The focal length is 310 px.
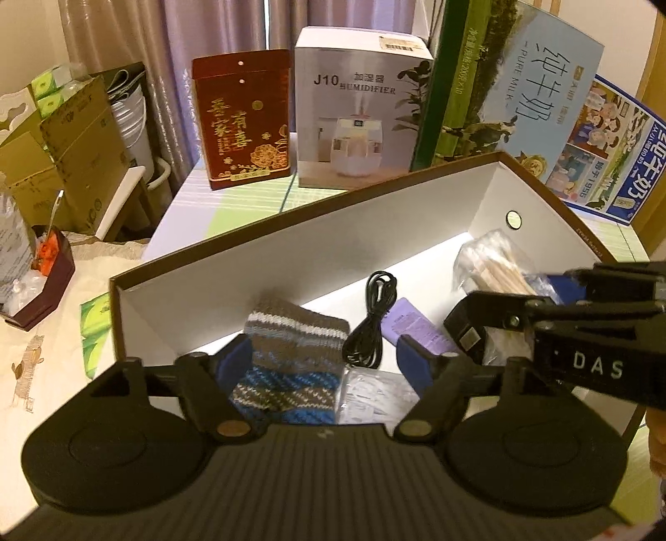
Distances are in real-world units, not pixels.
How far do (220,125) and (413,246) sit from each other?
247mm

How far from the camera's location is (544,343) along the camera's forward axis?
9.4 centimetres

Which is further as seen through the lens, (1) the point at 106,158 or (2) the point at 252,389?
(1) the point at 106,158

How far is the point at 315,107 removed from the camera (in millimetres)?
293

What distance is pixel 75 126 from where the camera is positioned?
0.614 meters

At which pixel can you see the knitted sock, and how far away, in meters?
(287, 358), 0.220 meters

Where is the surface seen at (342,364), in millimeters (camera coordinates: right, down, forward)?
(13, 76, 223)

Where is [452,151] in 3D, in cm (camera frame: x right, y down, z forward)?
(14.7, -13.0, 32.1)

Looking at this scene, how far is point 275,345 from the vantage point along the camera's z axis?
8.64 inches

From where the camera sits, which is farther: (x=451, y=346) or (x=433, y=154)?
(x=433, y=154)

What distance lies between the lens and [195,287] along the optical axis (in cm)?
19.1

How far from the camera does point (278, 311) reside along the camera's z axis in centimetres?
22.9

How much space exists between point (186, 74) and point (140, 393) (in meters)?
1.374

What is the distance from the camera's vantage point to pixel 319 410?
19.7 cm

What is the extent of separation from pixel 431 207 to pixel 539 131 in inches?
7.60

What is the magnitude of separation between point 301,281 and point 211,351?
10.0 centimetres

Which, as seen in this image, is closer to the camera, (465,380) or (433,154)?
(465,380)

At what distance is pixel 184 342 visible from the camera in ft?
0.751
